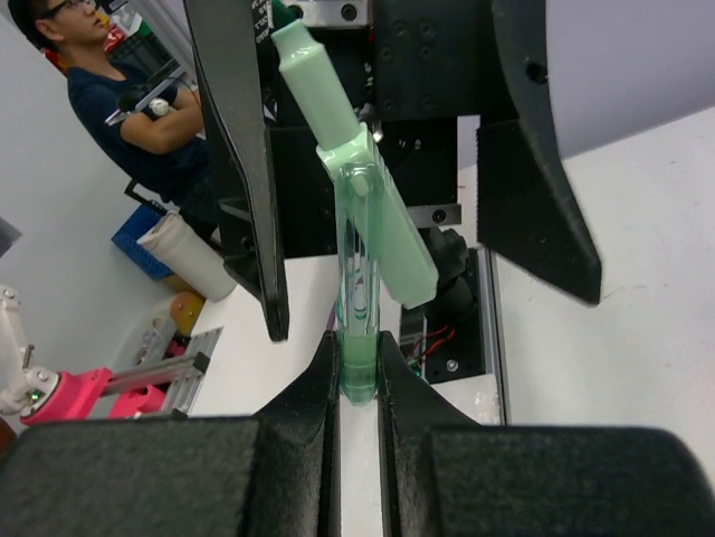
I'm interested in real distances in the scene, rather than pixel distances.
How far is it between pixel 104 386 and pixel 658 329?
3.071 feet

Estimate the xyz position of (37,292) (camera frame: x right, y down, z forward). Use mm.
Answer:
(-1510, 79, 1993)

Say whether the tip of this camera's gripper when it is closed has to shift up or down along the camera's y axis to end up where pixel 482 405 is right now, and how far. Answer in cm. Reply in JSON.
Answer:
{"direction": "down", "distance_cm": 11.8}

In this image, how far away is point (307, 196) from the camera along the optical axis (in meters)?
0.168

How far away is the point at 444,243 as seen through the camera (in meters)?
0.462

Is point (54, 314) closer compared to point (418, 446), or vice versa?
point (418, 446)

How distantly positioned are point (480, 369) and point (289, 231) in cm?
36.8

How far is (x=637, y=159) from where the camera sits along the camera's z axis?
0.571 m

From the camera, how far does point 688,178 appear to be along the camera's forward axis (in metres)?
0.510

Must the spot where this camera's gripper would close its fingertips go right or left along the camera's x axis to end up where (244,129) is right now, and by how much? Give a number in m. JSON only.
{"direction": "left", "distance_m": 0.034}

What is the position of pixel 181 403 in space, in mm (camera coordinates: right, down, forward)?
(-312, 216, 737)

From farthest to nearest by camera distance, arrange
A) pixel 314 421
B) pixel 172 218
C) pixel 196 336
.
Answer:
pixel 196 336
pixel 172 218
pixel 314 421

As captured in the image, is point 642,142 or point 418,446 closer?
point 418,446

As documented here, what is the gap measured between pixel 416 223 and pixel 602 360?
1.105 ft

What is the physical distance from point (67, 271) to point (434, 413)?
8.244 ft

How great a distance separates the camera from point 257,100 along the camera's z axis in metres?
0.132

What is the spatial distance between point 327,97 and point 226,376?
697 mm

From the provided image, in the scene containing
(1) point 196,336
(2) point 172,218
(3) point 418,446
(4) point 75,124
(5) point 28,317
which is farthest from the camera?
(4) point 75,124

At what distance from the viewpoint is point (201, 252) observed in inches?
33.02

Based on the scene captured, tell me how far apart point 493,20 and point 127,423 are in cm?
16.1

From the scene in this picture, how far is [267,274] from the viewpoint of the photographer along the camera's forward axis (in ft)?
0.371

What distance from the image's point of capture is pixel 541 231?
5.18 inches

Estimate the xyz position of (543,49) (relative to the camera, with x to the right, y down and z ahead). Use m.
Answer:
(0.061, -0.078, 0.150)

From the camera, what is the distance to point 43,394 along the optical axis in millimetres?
809

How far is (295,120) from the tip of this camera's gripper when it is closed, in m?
0.084

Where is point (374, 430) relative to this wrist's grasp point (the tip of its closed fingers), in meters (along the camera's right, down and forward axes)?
(0.011, 0.162, 0.360)

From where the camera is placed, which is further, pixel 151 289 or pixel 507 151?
pixel 151 289
